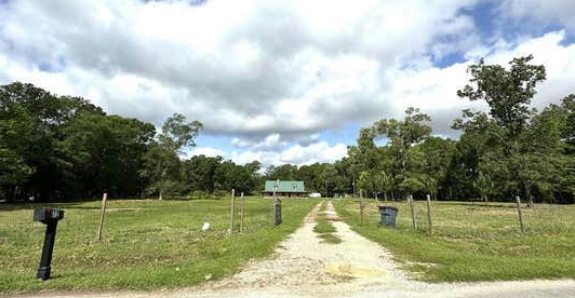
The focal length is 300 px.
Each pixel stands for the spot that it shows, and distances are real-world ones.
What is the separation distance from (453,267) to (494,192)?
144ft

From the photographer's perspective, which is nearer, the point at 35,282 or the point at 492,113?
the point at 35,282

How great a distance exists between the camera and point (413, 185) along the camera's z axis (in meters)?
45.4

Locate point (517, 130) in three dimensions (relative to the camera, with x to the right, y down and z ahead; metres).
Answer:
(25.73, -2.11, 34.85)

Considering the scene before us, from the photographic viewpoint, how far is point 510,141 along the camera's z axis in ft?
114

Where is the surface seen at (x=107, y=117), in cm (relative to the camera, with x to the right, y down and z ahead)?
(-3415, -601, 5649)

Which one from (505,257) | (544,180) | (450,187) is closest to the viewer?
(505,257)

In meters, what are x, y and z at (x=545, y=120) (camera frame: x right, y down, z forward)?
(28.01, -3.10, 33.89)

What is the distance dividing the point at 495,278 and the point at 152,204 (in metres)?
41.9

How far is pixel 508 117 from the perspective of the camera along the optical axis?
34.9m

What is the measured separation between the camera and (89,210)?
94.4 feet

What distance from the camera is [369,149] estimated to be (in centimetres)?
5231

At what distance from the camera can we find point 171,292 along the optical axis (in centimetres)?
514

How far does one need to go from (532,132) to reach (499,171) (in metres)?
6.46

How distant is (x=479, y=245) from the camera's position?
999cm

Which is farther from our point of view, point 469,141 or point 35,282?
point 469,141

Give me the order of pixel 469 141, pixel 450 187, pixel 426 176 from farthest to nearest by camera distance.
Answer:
pixel 450 187, pixel 426 176, pixel 469 141

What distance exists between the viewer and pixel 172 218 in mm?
19957

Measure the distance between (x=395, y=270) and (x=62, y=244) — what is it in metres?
10.1

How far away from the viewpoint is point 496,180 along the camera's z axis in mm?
34991

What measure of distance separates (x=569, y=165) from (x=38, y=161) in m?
71.0

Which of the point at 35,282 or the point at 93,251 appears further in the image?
the point at 93,251

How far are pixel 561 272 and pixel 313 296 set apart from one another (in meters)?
5.43
